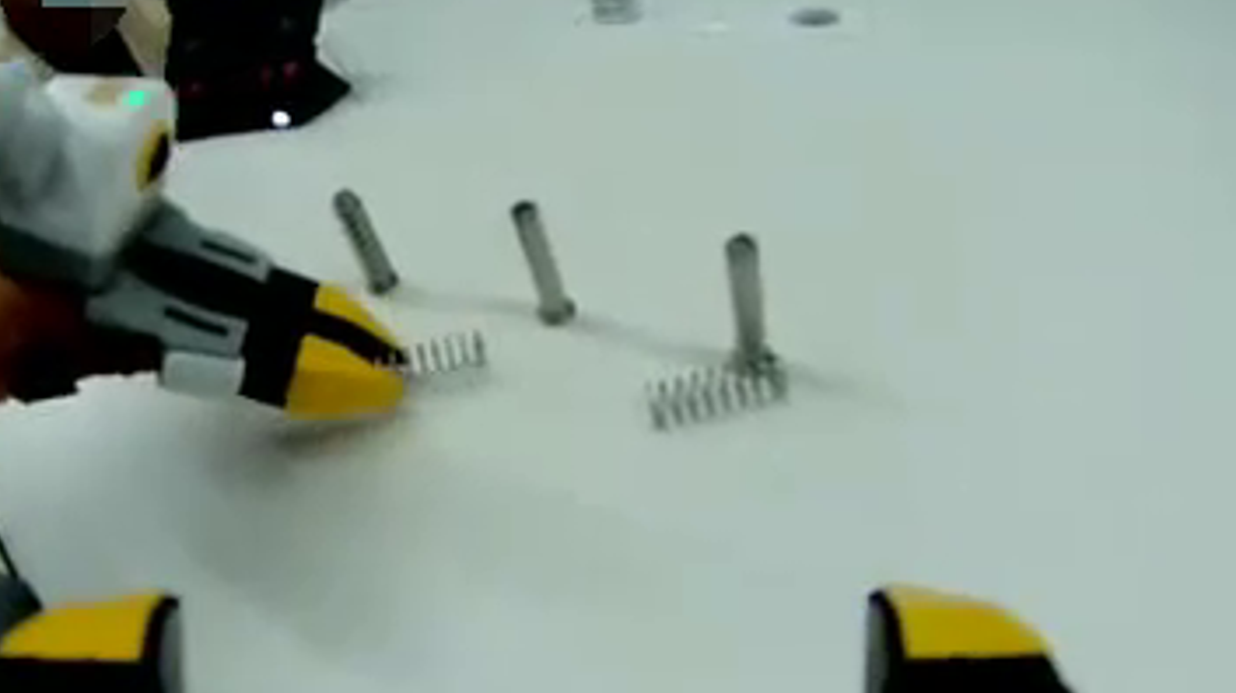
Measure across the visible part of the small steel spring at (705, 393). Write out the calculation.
True size ≈ 5.2 cm
Opposite edges: (647, 408), (783, 374)
Size in pixels = √((783 − 647)² + (408 − 374)²) = 140 px
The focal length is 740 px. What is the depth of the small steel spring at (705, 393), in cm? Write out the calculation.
Distance from the camera = focal length × true size ÷ size in pixels = 740 × 5.2 ÷ 140 = 27.5 cm
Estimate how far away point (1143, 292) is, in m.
0.227
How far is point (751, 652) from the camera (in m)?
0.181
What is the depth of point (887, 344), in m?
0.257
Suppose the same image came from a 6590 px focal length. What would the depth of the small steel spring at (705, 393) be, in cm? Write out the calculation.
Distance from the camera = focal length × true size ÷ size in pixels = 6590 × 5.2 ÷ 140 = 244.8 cm
